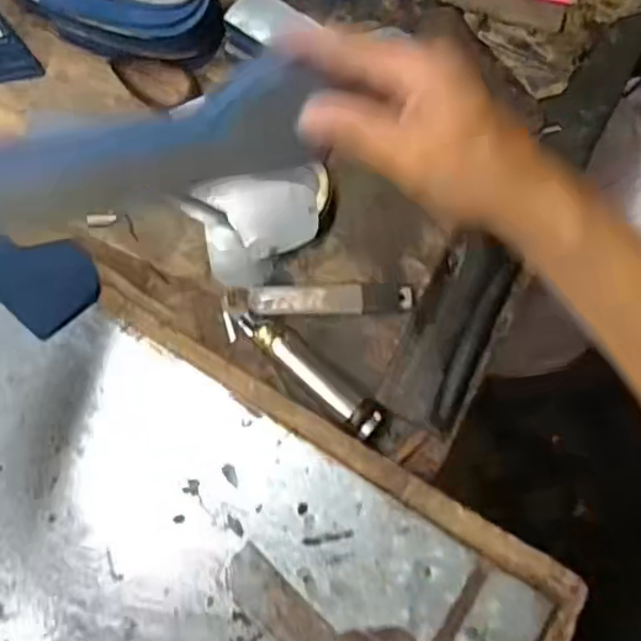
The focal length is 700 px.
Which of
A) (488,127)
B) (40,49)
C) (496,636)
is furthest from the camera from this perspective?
(40,49)

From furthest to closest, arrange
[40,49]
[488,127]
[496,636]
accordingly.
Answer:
[40,49], [496,636], [488,127]

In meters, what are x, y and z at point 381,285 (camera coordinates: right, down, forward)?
(0.045, -0.029, 0.527)

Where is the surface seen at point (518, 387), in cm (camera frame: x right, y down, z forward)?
(36.9, 11.8, 135.8)

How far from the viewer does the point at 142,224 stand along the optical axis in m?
0.532

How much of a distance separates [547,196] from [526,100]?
0.938 ft

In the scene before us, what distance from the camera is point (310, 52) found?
1.058 feet

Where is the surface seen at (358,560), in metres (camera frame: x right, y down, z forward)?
(0.023, 0.153, 0.477)

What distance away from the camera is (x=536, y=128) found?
0.564 m

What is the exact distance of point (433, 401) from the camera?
0.506 metres

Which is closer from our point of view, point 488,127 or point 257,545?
point 488,127

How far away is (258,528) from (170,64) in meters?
0.350

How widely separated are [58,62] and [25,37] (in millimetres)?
37

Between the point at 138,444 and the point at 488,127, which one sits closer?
the point at 488,127

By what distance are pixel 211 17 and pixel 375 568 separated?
1.350 feet

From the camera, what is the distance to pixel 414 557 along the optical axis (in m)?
0.473

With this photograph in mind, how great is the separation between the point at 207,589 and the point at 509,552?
19.7cm

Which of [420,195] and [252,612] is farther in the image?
[252,612]

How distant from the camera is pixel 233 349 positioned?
1.708ft

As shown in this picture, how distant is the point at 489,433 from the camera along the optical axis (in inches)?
54.77

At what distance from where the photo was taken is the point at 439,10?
579 millimetres

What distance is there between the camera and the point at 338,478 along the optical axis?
48.3 cm

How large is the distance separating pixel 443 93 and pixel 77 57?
36.5 cm
